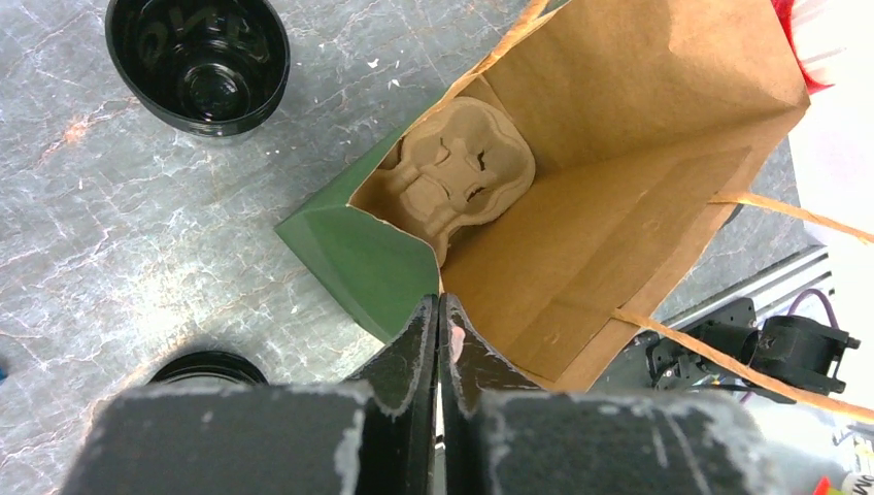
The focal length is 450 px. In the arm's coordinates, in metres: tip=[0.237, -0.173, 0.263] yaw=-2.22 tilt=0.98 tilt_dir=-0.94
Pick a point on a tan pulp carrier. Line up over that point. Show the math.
Tan pulp carrier: at (454, 180)
Where the gripper would land: (326, 281)
Gap right in the image ≈ 0.102 m
Gap up in the image ≈ 0.086 m
Image right, in the arm's axes = (cos(yaw), sin(yaw)) = (cos(-2.22), sin(-2.22)) = (-0.605, -0.797)
Image up, in the arm's axes = (-sin(yaw), cos(yaw)) = (0.797, -0.605)
Move = gap right × image right + gap up × image up = 0.102 × (-0.605, -0.797) + 0.086 × (0.797, -0.605) = (0.007, -0.133) m
Target = tip + move = (0.237, -0.173) + (0.007, -0.133) = (0.244, -0.306) m
Length of the move = √(0.007² + (-0.133)²) = 0.133 m
Already lined up (within 0.02 m)? 0.133 ≥ 0.02, so no
